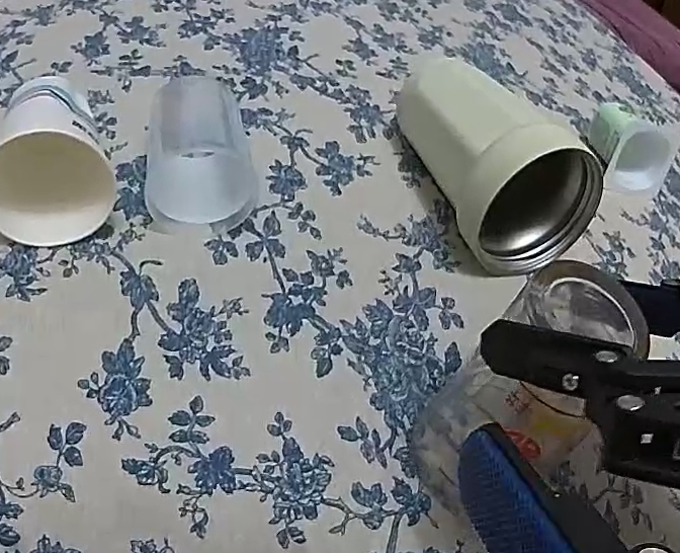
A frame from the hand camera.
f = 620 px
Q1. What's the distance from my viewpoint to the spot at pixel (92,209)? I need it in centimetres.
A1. 29.9 centimetres.

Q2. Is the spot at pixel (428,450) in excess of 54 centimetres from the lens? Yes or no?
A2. No.

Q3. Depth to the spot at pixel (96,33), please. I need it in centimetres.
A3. 45.5 centimetres.

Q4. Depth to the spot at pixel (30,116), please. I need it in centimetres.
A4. 27.0 centimetres.

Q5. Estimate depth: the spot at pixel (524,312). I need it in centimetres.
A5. 21.2 centimetres.

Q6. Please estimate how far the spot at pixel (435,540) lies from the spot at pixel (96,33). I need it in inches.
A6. 17.5 inches.

